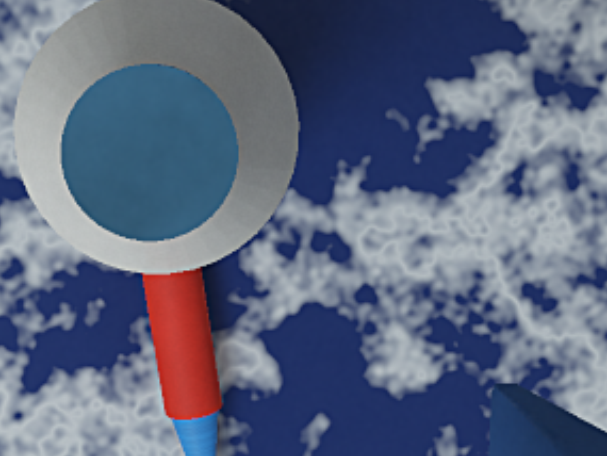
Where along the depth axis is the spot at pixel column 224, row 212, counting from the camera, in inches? 7.4 inches
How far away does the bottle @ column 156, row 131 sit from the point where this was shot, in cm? 15.7 centimetres
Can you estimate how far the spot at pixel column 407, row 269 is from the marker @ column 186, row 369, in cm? 7.9 centimetres
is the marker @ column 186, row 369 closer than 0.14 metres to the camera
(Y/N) N
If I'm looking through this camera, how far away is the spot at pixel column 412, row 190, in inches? 12.2 inches
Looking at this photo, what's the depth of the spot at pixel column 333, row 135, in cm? 30.4 centimetres
